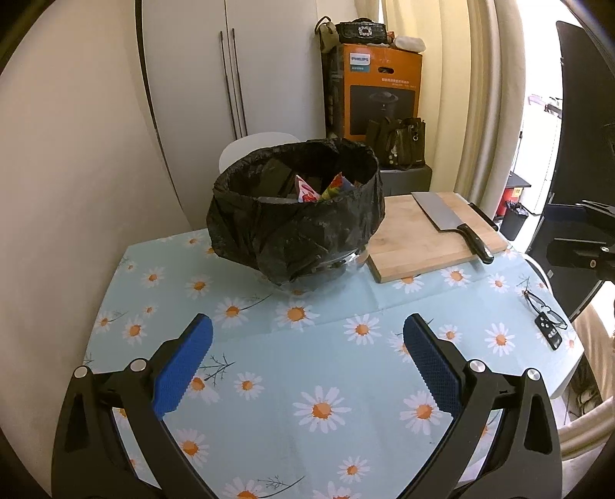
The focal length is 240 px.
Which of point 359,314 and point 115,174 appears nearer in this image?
point 359,314

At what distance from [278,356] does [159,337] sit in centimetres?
21.1

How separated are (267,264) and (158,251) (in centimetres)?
37.3

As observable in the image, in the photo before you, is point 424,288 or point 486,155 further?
point 486,155

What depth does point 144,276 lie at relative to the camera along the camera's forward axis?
437 mm

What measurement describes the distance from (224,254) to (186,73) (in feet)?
4.155

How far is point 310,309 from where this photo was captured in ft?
1.194

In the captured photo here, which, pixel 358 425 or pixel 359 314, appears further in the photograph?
pixel 359 314

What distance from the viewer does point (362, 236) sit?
1.005 ft

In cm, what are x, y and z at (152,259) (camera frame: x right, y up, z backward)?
(-37.2, -2.3, -48.2)

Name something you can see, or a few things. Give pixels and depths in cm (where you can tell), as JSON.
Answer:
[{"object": "trash", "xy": [333, 188]}, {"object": "table", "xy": [346, 384], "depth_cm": 27.0}, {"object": "small black remote", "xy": [549, 334]}, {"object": "crinkled black plastic bag", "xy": [296, 218], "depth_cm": 25.4}]

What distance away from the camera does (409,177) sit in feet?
3.360

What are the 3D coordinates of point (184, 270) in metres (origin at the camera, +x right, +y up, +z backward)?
(-0.256, -0.042, -0.447)

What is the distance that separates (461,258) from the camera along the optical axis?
39.8 cm

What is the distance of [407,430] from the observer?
0.209 m

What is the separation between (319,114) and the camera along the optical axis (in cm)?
123.5

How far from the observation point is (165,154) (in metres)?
1.169

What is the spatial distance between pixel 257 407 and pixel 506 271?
1.746 feet
